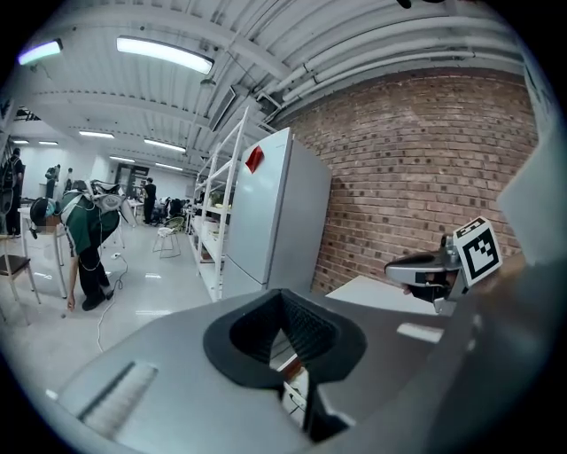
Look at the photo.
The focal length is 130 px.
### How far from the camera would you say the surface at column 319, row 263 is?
~109.3 cm

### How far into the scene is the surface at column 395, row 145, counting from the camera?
~70.1 cm

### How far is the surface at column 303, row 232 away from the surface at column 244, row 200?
~43.7 cm

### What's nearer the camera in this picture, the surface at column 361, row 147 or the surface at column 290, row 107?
the surface at column 361, row 147

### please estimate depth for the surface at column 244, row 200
~85.2 cm

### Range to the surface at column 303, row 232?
~83.4 cm

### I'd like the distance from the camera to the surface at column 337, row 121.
~106.0 cm

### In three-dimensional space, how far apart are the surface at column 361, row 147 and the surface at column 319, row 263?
~102.3 cm

